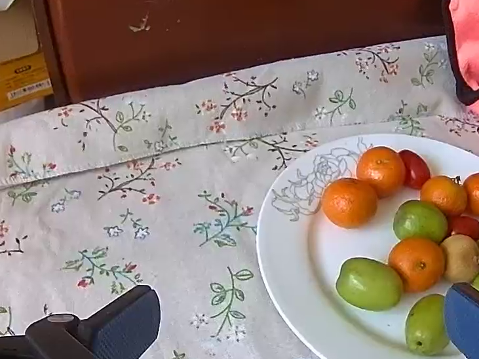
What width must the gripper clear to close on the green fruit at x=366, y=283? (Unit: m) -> 0.035
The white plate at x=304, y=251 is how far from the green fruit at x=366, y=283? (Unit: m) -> 0.047
